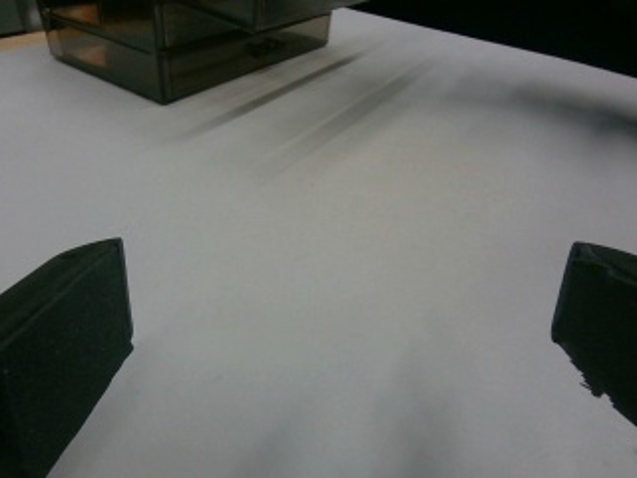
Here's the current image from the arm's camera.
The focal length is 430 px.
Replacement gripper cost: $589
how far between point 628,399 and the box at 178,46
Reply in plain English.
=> It comes to 31.0 cm.
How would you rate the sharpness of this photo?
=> Slightly soft and grainy
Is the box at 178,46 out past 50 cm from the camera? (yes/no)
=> no
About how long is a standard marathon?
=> A standard marathon is about 42.2 kilometres long.
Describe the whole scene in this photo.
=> Two dark gripper fingers reach in from the left and right edges over a mostly bare, pale surface. Near the top left sits a dark, see-through plastic container with drawers. Soft shadows and reflections fall across the surface, and the top right corner is very dark.
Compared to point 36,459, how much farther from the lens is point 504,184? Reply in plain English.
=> 21.5 cm, approximately.
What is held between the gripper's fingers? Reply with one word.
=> Nothing
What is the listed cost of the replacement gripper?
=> $589
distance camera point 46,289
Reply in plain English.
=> I'd say 6.7 cm.
